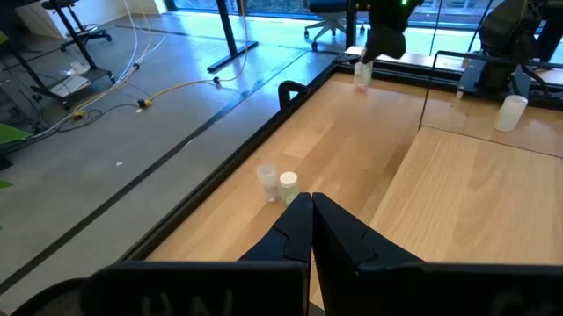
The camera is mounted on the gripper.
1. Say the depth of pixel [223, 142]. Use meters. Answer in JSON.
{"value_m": 2.081}
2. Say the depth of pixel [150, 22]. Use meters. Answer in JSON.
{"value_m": 4.567}
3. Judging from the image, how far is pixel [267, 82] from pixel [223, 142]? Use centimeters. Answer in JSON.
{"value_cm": 89.6}
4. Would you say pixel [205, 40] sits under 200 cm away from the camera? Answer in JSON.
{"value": false}
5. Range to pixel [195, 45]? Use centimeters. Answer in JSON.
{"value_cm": 361.9}
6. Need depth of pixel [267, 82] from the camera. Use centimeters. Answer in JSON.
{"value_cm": 267.8}
